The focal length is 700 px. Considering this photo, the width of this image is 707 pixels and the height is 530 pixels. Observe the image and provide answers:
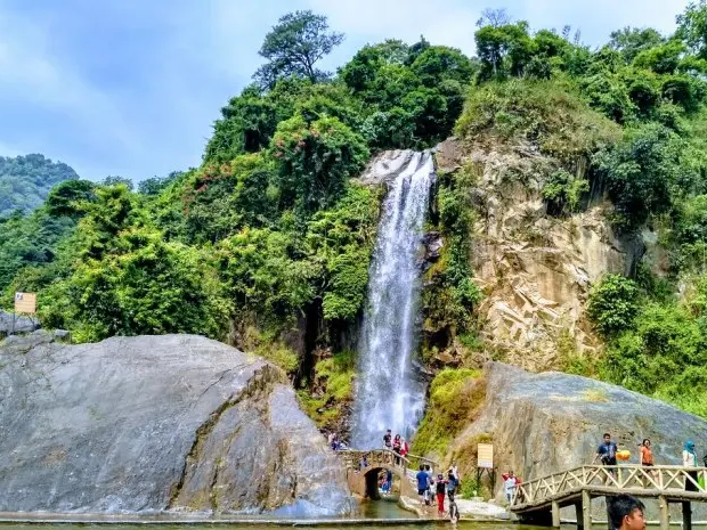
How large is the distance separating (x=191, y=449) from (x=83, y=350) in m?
6.51

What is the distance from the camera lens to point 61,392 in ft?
71.7

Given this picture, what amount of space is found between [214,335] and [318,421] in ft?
20.5

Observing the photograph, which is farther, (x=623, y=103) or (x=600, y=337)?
(x=623, y=103)

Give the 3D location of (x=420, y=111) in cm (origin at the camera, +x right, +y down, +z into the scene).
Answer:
(398, -919, 4173)

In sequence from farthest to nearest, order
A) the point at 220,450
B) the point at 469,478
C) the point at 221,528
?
1. the point at 469,478
2. the point at 220,450
3. the point at 221,528

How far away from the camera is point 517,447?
887 inches

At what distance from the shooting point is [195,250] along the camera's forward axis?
114 feet

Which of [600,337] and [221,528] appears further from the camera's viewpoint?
[600,337]

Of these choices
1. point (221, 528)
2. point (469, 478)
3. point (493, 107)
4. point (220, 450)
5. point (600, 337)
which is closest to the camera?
point (221, 528)

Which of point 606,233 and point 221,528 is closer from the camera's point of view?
point 221,528

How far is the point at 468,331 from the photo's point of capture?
30821 mm

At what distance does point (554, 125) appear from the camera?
34.2 m

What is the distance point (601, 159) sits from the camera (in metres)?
32.1

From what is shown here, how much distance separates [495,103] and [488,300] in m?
11.0

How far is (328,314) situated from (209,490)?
15.2 metres

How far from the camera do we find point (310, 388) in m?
34.4

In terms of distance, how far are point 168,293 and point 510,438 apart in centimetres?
1463

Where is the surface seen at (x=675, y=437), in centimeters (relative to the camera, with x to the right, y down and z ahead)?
(948, 507, 2058)

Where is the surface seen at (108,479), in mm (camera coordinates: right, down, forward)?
(-6692, 5865, 19098)

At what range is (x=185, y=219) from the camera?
138ft

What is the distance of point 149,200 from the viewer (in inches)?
2056

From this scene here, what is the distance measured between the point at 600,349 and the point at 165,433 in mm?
18374
